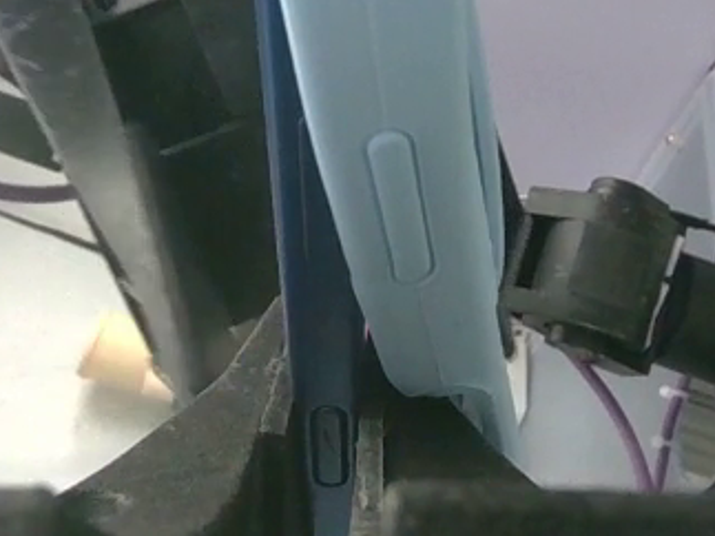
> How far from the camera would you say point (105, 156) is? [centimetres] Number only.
21.1
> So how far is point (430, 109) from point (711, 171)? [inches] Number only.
25.4
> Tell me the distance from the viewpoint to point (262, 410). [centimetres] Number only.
9.8
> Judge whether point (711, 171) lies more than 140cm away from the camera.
No.
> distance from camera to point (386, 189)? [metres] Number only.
0.079
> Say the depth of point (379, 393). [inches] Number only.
4.0
